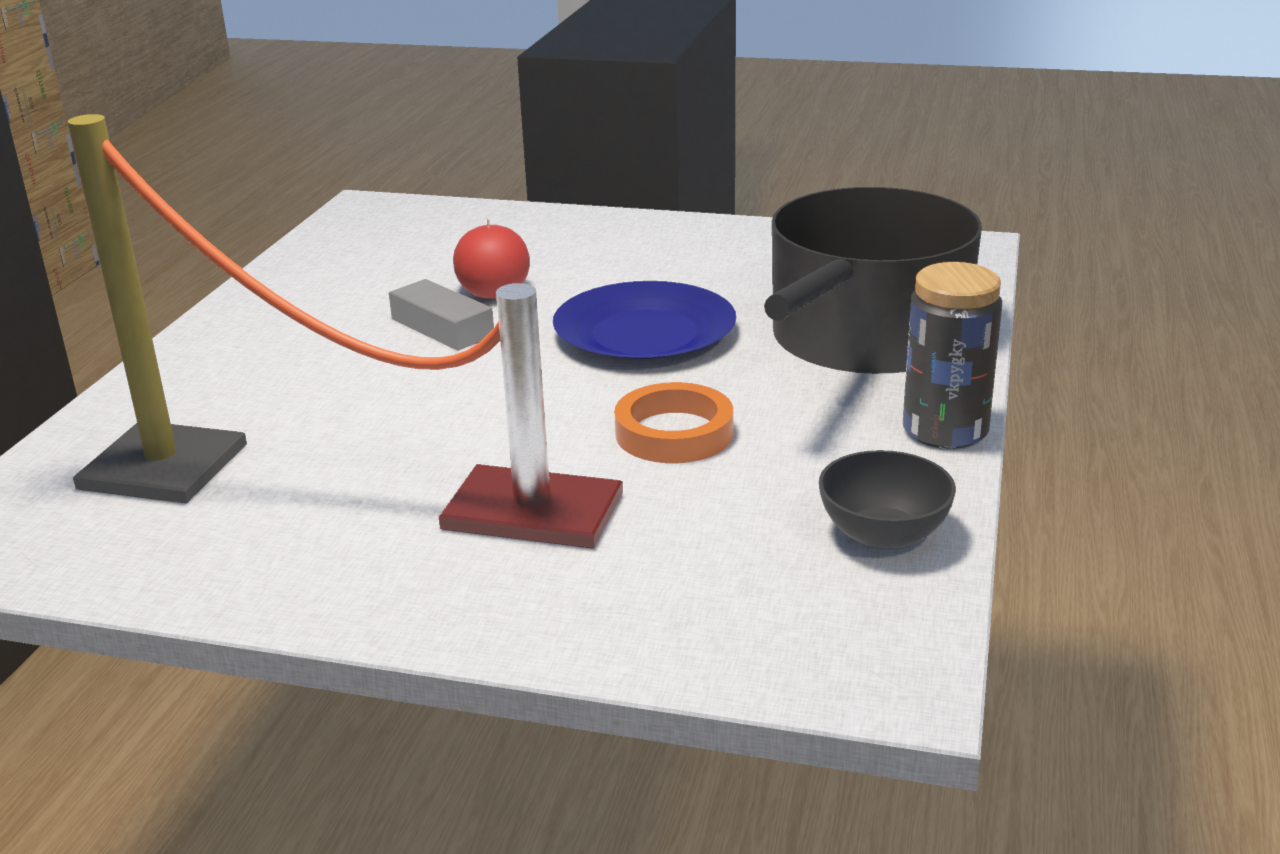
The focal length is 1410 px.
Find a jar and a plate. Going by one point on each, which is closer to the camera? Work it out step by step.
Jar: at (952, 354), depth ≈ 115.7 cm
Plate: at (644, 319), depth ≈ 144.6 cm
Depths: 115.7 < 144.6
Answer: jar
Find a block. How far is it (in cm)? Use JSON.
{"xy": [441, 314], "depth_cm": 140.2}
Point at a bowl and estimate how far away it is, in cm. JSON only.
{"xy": [886, 496], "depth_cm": 112.3}
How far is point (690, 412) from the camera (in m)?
1.273
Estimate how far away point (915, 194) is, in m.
1.434
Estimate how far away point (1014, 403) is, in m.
3.139
